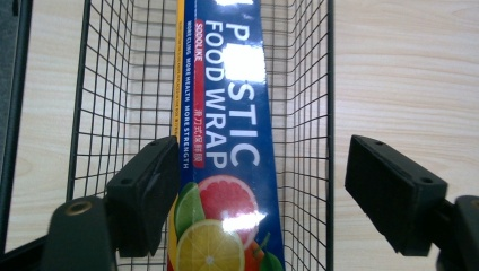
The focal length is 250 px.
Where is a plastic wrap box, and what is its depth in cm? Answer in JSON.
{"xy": [237, 140], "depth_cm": 12.3}
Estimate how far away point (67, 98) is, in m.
0.205
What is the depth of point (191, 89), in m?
0.125
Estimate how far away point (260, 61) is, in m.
0.137
